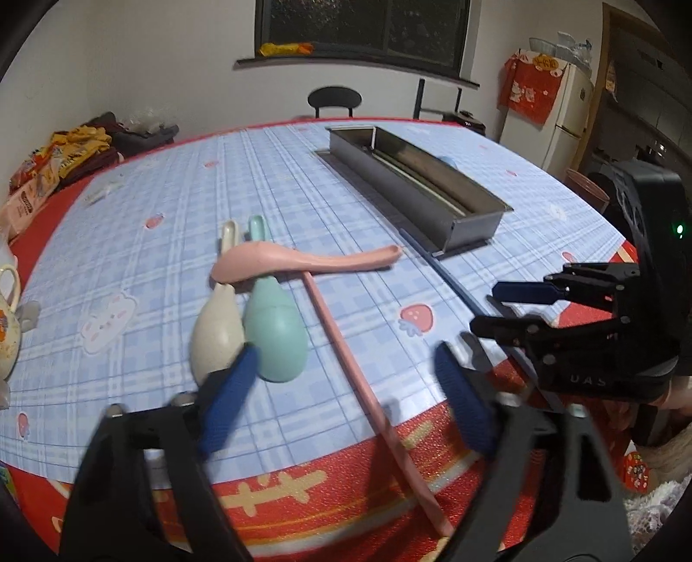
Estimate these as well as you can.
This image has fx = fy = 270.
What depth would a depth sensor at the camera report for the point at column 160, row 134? 732 millimeters
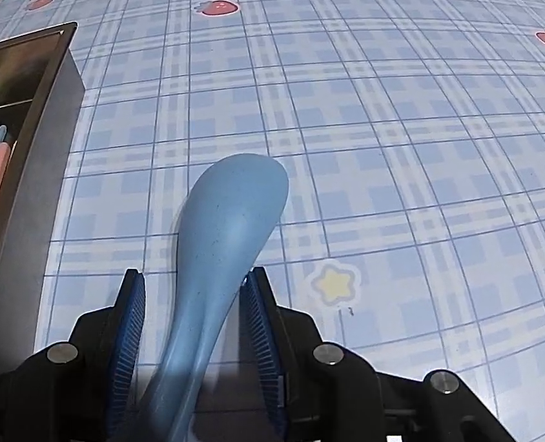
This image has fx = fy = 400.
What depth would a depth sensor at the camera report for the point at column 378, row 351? 124 millimeters
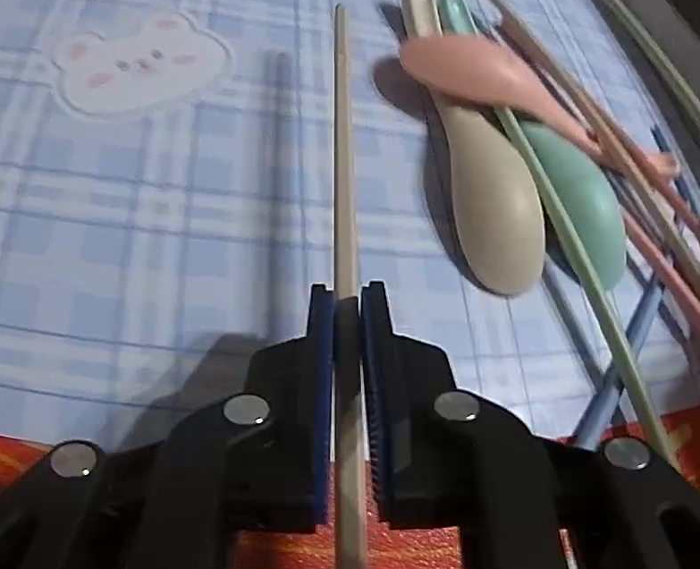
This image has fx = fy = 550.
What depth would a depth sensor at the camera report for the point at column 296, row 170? 175 millimeters
